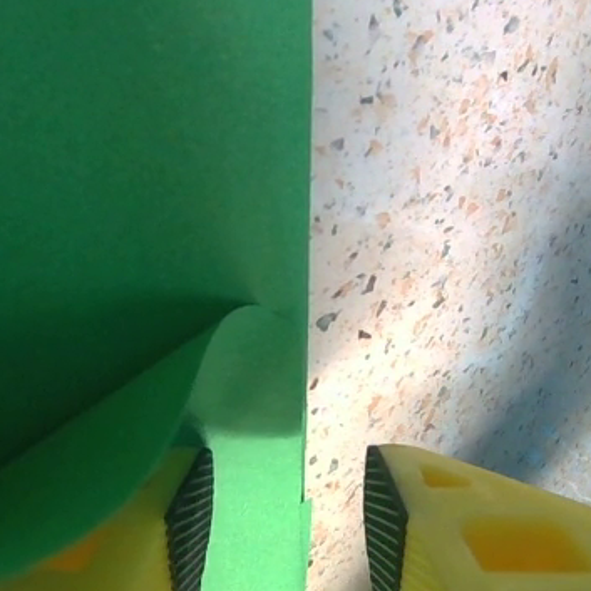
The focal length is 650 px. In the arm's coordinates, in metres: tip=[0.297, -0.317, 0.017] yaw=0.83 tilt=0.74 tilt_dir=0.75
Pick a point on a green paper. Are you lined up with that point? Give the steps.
Green paper: pixel (27, 56)
Where the gripper would land, going straight down: (250, 444)
Offset right in the picture ≈ -0.021 m
Offset up in the picture ≈ 0.062 m
Picture right, in the arm's axes = (cos(yaw), sin(yaw)) = (cos(0.83), sin(0.83)) = (0.675, 0.738)
Picture up, in the arm's axes = (-sin(yaw), cos(yaw)) = (-0.738, 0.675)
Move = offset right * picture right + offset up * picture up = -0.021 * (0.675, 0.738) + 0.062 * (-0.738, 0.675) = (-0.060, 0.026) m
Target = tip + move = (0.297, -0.317) + (-0.060, 0.026) = (0.237, -0.291) m
Length of the move = sqrt((-0.060)^2 + 0.026^2) = 0.065 m
Lined up (within 0.02 m)? 0.065 >= 0.02, so no
